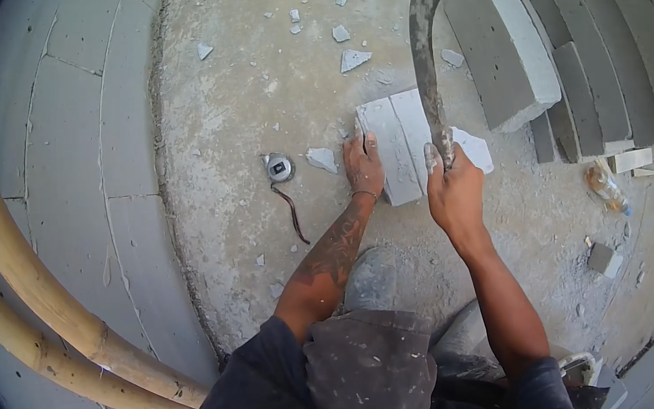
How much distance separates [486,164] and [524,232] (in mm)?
222

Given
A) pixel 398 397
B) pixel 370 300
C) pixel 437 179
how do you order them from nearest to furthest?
1. pixel 398 397
2. pixel 437 179
3. pixel 370 300

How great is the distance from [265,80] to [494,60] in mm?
492

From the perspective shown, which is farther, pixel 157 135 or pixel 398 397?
pixel 157 135

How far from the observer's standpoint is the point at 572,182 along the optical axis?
46.2cm

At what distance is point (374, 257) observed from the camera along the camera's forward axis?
1.696 feet

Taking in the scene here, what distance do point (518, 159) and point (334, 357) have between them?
57.1 cm

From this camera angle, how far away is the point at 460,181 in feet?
0.890

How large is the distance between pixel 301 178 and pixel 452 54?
0.444 metres

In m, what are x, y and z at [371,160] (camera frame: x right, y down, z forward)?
(0.076, -0.075, 0.455)

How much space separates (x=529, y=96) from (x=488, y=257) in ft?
0.927

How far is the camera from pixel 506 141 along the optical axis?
49.0 centimetres

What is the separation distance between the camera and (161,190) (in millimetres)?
603

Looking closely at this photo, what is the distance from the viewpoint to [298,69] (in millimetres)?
550

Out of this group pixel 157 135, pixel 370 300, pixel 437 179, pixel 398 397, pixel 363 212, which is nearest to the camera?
pixel 398 397

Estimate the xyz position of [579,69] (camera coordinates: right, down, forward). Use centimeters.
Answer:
(43.6, -24.6, 26.6)

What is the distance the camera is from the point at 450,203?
281mm

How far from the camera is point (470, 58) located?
1.532 ft

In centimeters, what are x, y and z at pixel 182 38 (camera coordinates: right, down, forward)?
(-44.0, -47.2, 58.5)

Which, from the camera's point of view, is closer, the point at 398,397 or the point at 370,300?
the point at 398,397

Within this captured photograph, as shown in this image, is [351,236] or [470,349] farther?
[470,349]

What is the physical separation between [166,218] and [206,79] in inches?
14.29

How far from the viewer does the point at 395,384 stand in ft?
0.501
